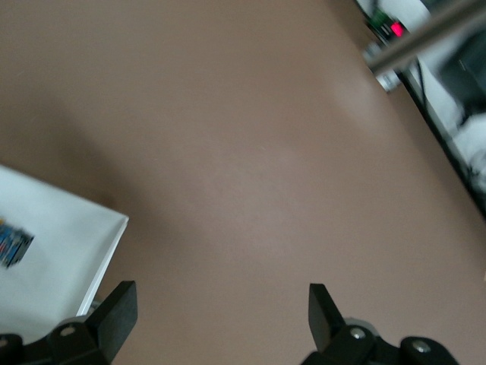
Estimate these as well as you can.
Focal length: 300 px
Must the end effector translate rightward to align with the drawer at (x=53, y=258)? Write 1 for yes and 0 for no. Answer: 0
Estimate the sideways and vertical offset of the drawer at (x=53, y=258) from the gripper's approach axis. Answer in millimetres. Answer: Aligning the claw with the drawer at (x=53, y=258) in the tool frame takes 216 mm to the left and 51 mm down.
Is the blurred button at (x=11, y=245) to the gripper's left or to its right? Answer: Compared with the jaws, the blurred button at (x=11, y=245) is off to the left.
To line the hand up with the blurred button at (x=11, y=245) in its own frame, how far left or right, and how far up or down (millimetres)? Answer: To line the gripper up with the blurred button at (x=11, y=245) in its own frame, it should move 246 mm to the left and 27 mm down.
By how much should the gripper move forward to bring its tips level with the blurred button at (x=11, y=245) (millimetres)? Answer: Counting only the direction the gripper points, the blurred button at (x=11, y=245) is ahead of the jaw tips by 159 mm.
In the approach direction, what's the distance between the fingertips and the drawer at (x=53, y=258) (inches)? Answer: The approach-axis offset between the TCP and the drawer at (x=53, y=258) is 7.1 in.
